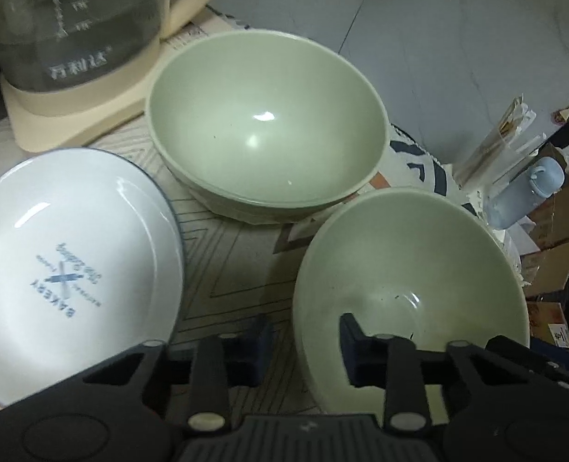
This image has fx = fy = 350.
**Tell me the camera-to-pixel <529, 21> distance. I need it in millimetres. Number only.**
472

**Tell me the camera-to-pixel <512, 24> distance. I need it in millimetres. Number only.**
505

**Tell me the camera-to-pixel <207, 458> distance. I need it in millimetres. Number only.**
48

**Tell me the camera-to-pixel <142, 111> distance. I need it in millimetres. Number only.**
247

